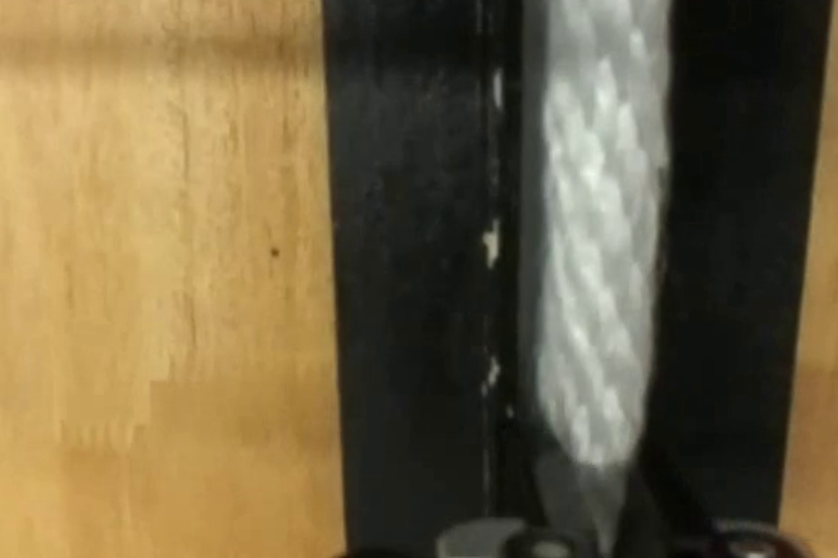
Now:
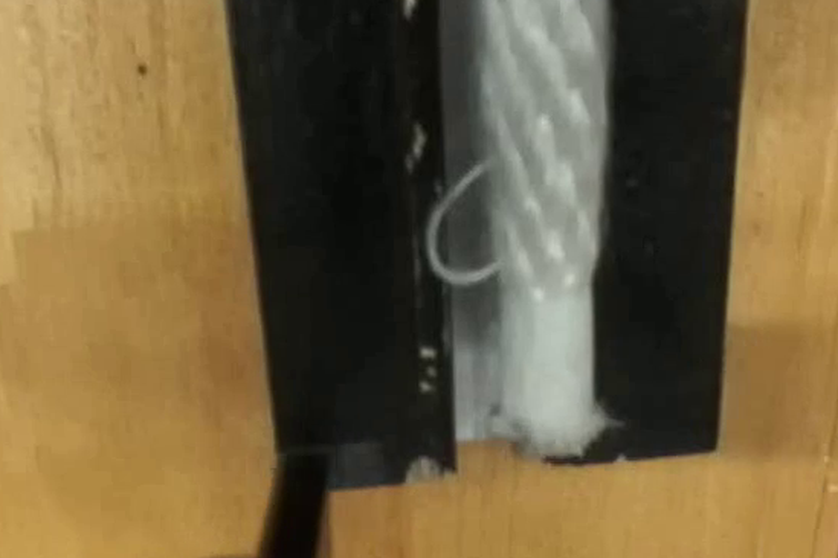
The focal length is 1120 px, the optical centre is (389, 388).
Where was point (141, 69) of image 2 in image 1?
[274, 252]
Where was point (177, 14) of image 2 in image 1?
[309, 206]
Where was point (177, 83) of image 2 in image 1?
[305, 265]
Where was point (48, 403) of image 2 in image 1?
[166, 531]
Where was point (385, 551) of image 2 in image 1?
out of view
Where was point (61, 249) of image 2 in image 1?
[191, 399]
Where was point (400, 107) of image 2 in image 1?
[480, 339]
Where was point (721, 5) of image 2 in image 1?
[779, 273]
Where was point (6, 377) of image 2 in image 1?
[133, 505]
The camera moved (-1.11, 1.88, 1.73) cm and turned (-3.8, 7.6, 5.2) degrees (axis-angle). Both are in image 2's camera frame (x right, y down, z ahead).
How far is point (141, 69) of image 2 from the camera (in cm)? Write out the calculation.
Match in image 1: (274, 252)
Lens distortion: small
With the camera's turn undone = (274, 252) rotated by (3.8, -7.6, -5.2) degrees = (103, 190)
Parallax in y = 190 − 69 = 121 px
Pixels from centre = 190 − 388 = -198 px
Depth = (focal length × move down − pixels from centre × move ahead) / parallax = (1120 × 1.88 − (-198) × 1.73) / 121 = (2105.6 − (-342.54)) / 121 = 2448.14 / 121 = 20.2 cm
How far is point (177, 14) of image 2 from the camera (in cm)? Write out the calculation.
Match in image 1: (309, 206)
Lens distortion: small
With the camera's turn undone = (309, 206) rotated by (3.8, -7.6, -5.2) degrees = (135, 140)
Parallax in y = 140 − 14 = 126 px
Pixels from centre = 140 − 388 = -248 px
Depth = (focal length × move down − pixels from centre × move ahead) / parallax = (1120 × 1.88 − (-248) × 1.73) / 126 = (2105.6 − (-429.04)) / 126 = 2534.64 / 126 = 20.1 cm
